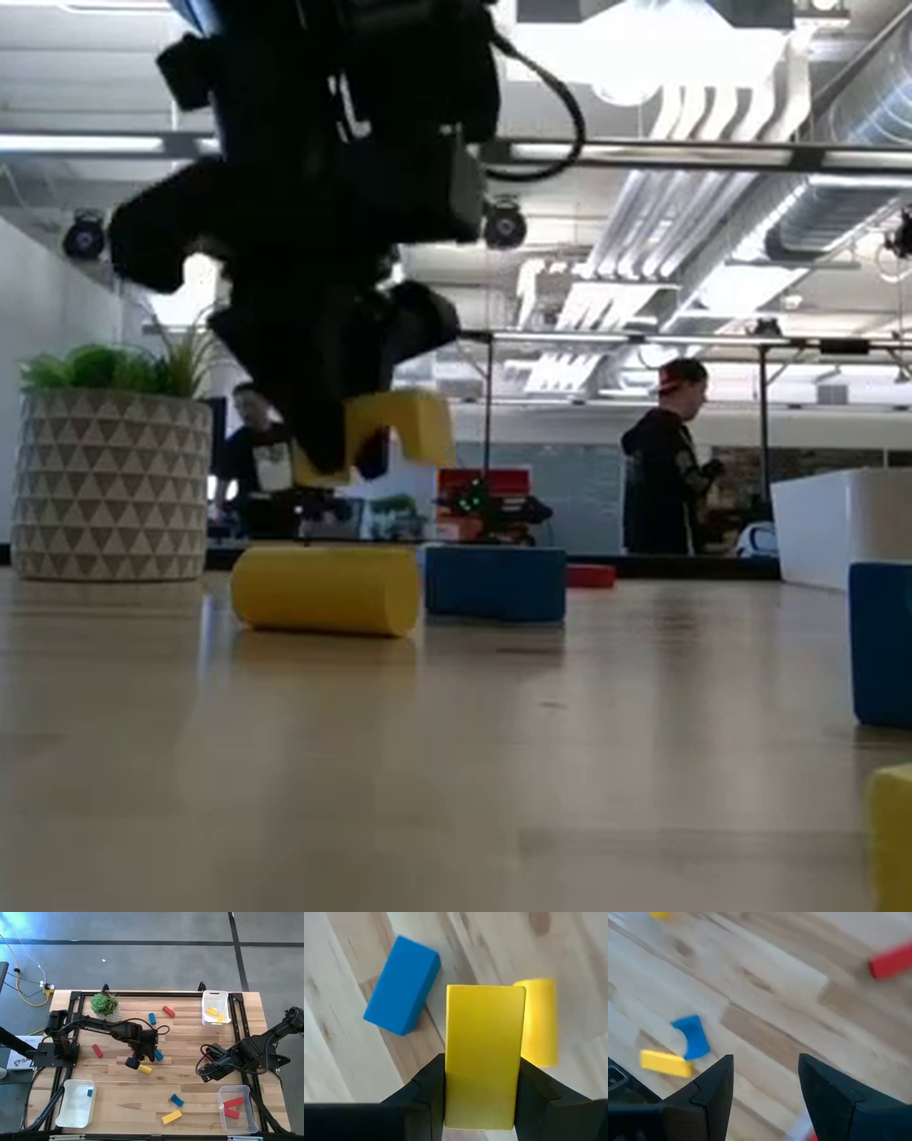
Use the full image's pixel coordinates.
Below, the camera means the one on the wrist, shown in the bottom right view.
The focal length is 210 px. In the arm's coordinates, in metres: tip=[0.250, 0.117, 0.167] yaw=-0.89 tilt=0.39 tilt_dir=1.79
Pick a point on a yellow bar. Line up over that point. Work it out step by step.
Yellow bar: at (666, 1063)
Spot straight below the gripper: (802, 1017)
Error right in the image ≈ -0.208 m
Error up in the image ≈ -0.084 m
Image right, in the arm's axes = (cos(yaw), sin(yaw)) = (cos(-0.89), sin(-0.89)) = (0.629, -0.777)
Image up, in the arm's axes = (-sin(yaw), cos(yaw)) = (0.777, 0.629)
Move = error right × image right + error up × image up = -0.208 × (0.629, -0.777) + (-0.084) × (0.777, 0.629) = (-0.196, 0.109) m
New position = tip + move = (0.250, 0.117) + (-0.196, 0.109) = (0.054, 0.226) m
Distance to move = √((-0.196)² + 0.109²) = 0.224 m
Lined up before moving (within 0.02 m)? 0.224 ≥ 0.02, so no
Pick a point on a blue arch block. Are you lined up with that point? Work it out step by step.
Blue arch block: at (690, 1036)
Spot straight below the gripper: (802, 1017)
Error right in the image ≈ -0.160 m
Error up in the image ≈ -0.036 m
Image right, in the arm's axes = (cos(yaw), sin(yaw)) = (cos(-0.89), sin(-0.89)) = (0.629, -0.777)
Image up, in the arm's axes = (-sin(yaw), cos(yaw)) = (0.777, 0.629)
Move = error right × image right + error up × image up = -0.160 × (0.629, -0.777) + (-0.036) × (0.777, 0.629) = (-0.129, 0.102) m
New position = tip + move = (0.250, 0.117) + (-0.129, 0.102) = (0.121, 0.219) m
Distance to move = √((-0.129)² + 0.102²) = 0.164 m
Lined up (within 0.02 m)? 0.164 ≥ 0.02, so no
